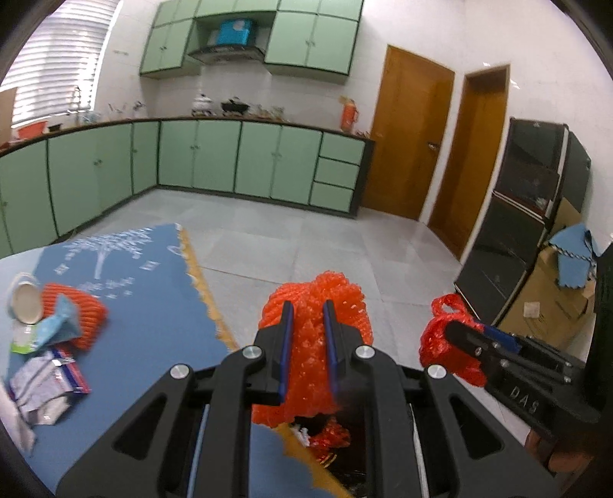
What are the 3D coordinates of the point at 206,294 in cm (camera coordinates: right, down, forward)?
(-14.1, 5.8, 29.9)

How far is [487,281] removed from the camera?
1081mm

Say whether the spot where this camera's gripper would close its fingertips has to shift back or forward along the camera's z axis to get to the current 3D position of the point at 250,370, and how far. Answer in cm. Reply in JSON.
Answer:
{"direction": "back", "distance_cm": 6.2}

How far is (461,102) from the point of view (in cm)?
188.3

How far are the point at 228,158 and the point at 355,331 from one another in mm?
2251

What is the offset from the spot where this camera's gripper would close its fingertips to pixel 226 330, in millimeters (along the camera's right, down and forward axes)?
(-97, 57, 124)

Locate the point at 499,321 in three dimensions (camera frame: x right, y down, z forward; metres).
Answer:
(1.019, 0.375, 0.911)

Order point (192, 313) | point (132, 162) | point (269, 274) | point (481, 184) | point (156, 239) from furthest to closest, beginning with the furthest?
point (481, 184)
point (132, 162)
point (269, 274)
point (156, 239)
point (192, 313)

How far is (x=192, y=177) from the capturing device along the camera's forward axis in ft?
6.88

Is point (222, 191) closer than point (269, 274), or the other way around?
point (269, 274)

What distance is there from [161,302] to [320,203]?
202.1 centimetres

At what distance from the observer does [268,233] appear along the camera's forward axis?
5.416 feet

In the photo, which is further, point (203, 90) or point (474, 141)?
point (203, 90)

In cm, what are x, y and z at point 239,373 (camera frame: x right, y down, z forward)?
(-2.2, 3.8, 6.4)

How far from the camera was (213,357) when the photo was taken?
0.687 feet

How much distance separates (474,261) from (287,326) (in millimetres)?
1531

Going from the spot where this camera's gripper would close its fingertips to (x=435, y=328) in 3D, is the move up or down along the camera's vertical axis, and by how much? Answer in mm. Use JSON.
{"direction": "down", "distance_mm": 23}

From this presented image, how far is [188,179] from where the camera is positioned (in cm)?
210.9

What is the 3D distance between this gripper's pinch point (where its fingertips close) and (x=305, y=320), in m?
0.02

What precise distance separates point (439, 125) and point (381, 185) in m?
1.09

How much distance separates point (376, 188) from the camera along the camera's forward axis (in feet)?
8.61

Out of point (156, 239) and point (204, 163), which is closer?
point (156, 239)

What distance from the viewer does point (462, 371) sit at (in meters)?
0.15

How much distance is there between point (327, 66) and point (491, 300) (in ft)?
7.28

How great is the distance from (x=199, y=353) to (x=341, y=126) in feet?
7.35

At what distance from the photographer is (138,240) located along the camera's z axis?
0.35 meters

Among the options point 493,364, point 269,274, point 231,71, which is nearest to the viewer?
point 493,364
